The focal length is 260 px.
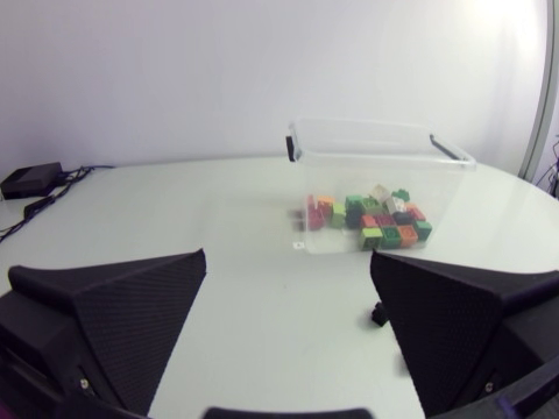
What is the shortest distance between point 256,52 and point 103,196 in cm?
53.2

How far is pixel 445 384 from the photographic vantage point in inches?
1.94

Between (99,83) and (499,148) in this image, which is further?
(499,148)

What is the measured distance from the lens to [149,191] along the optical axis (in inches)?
22.58

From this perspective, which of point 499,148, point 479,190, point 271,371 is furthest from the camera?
point 499,148

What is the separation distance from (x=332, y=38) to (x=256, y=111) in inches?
11.45

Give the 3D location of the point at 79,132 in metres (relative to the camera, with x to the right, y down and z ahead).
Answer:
(-0.607, -0.219, 0.605)

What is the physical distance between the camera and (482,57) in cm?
64.0

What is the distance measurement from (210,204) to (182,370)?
1.149ft

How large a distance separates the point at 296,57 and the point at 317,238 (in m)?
0.49

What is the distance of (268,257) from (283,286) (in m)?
0.06

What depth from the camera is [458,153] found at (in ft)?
1.19

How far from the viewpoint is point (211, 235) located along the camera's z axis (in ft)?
1.49

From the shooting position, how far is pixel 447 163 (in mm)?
306

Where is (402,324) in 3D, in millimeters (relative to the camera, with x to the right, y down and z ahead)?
(41, 39, 76)

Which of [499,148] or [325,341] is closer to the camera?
[325,341]

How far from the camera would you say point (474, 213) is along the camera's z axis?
1.695 ft

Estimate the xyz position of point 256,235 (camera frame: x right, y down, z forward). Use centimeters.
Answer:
(-4.0, 4.6, 45.8)

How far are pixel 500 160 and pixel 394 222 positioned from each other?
105.5 cm

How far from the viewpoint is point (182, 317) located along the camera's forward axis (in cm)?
8.5

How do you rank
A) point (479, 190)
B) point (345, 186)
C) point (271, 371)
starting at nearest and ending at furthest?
point (271, 371)
point (345, 186)
point (479, 190)

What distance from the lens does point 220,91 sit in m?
0.63

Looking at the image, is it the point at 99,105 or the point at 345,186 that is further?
the point at 99,105
